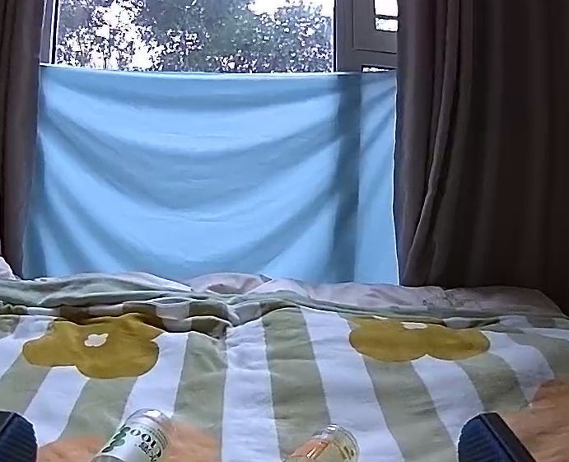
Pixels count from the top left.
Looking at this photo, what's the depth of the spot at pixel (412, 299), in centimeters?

About 114.3 cm

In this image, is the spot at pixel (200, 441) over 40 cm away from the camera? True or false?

True

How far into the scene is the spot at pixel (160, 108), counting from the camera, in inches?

About 53.7 in

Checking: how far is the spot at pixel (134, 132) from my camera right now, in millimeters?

About 1359 mm

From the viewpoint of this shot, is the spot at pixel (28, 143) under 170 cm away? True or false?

True

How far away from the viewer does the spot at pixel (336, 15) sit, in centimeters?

About 142.0 cm

